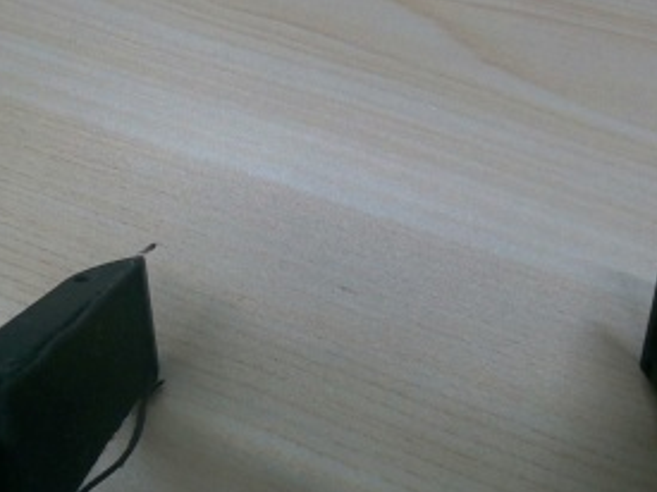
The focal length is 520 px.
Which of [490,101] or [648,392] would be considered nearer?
[648,392]

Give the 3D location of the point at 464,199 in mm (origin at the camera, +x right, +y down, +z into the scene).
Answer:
(33, -11, 126)

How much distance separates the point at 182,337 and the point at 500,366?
0.068 metres

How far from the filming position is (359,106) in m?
0.140

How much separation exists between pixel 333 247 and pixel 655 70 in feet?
0.352

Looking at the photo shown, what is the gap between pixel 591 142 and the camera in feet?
0.433

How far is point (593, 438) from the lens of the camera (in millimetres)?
100

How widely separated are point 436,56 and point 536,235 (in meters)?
0.061

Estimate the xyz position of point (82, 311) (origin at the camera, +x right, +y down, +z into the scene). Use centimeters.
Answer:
(-3.3, 0.9, 7.1)

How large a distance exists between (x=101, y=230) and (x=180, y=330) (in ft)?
0.110

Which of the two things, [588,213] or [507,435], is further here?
[588,213]

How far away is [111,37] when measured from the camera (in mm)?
155

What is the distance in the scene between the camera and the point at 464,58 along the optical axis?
147mm

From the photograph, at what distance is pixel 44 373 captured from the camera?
0.063 meters

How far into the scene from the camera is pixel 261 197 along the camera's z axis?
0.420 ft

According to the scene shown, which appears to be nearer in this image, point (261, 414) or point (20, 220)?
point (261, 414)

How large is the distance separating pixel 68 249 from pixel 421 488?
94 mm

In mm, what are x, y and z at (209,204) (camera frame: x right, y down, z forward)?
(-29, -10, 128)

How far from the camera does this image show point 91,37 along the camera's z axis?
0.155 meters

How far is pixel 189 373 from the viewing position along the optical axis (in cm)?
10.9

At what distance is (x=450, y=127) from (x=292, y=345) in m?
0.070
